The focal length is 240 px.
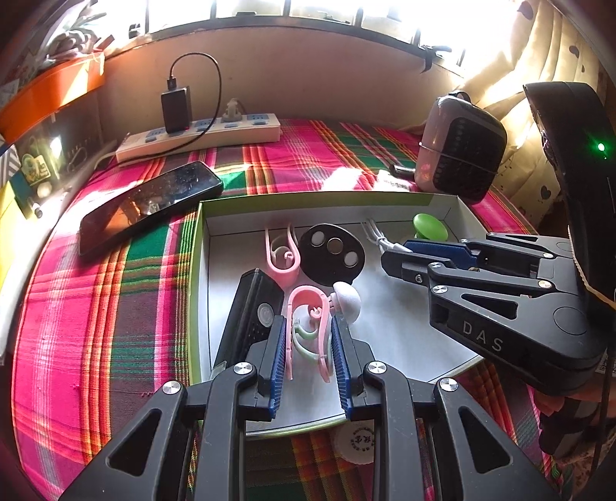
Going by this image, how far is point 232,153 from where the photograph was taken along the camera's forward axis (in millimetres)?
271

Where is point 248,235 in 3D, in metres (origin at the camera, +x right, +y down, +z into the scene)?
(-0.046, -0.021, 0.179)

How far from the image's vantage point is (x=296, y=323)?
0.125 metres

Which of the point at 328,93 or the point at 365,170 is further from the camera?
the point at 328,93

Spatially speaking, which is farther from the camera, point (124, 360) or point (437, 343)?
point (437, 343)

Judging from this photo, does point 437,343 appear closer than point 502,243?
No

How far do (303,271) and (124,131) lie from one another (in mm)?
506

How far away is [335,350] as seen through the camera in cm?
9.5

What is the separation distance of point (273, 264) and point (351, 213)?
0.269 ft

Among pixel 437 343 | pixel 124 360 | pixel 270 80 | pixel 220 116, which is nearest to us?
pixel 124 360

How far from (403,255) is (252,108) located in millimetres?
415

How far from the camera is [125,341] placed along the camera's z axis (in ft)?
0.375

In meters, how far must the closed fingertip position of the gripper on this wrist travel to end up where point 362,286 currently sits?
0.053

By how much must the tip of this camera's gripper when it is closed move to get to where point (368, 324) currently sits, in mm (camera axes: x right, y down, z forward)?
(39, 5, 14)

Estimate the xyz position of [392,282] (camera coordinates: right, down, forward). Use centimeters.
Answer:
(6.3, 1.5, 16.8)

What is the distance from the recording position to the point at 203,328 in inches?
4.69

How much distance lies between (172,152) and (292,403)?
330 mm

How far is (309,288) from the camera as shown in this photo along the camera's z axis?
123mm

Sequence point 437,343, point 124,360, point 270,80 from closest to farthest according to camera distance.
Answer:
point 124,360, point 437,343, point 270,80

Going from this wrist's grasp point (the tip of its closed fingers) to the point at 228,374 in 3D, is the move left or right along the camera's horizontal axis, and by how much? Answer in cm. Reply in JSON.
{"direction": "left", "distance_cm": 2.7}

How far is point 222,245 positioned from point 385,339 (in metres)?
0.132

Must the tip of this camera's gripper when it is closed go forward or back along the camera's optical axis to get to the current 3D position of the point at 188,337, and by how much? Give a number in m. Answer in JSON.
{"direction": "back", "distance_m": 0.039}

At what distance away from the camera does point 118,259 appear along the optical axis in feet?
0.494

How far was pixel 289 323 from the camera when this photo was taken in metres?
0.116

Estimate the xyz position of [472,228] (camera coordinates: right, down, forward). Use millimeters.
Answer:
(159, -32, 188)

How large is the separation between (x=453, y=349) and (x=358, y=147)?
0.310 metres

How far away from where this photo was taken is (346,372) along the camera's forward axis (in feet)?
0.250
